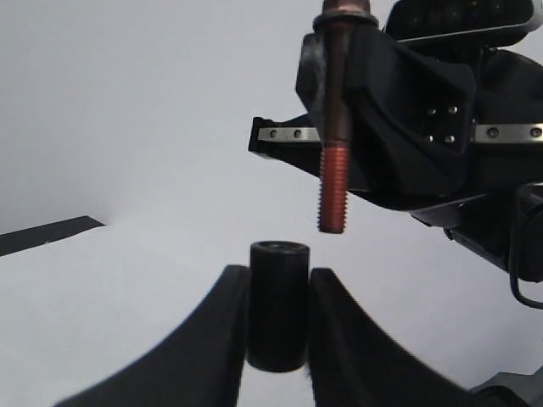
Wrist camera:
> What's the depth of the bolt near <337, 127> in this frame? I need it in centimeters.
12.9 cm
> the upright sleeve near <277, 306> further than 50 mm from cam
yes
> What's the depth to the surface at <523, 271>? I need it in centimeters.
26.6 cm
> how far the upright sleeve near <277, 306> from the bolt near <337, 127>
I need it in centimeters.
5.6 cm
